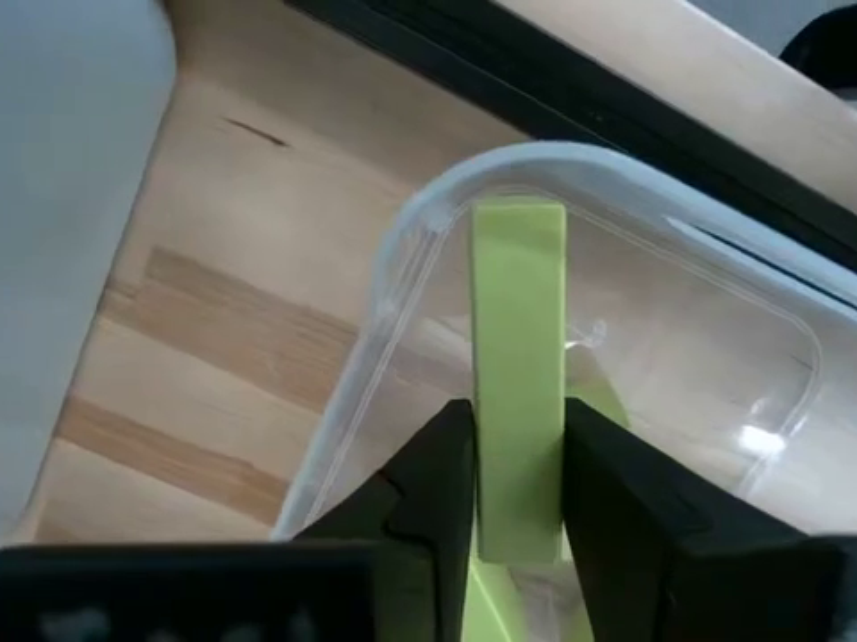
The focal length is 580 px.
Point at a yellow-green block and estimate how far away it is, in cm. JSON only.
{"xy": [518, 223], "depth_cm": 8.3}
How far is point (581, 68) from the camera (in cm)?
12.6
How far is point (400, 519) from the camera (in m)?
0.063
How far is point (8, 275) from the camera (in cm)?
15.6
